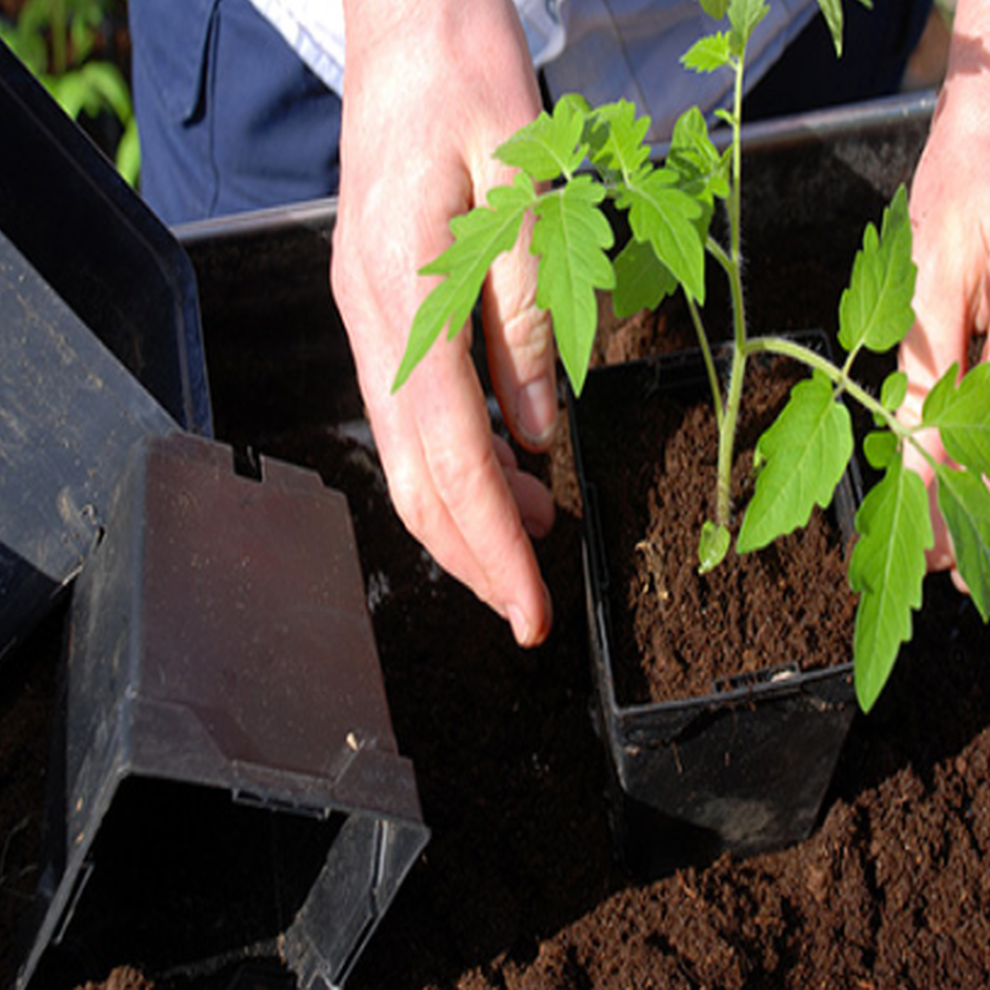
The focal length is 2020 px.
Query: Please report the distance between the lens and the green stem at 736,314.
(1) 11.8 cm
(2) 49.7 cm
(3) 24.3 cm
Result: 2
Query: how long the black plastic pot at 726,731 in real life
(1) 13.0 cm
(2) 6.2 cm
Result: 1
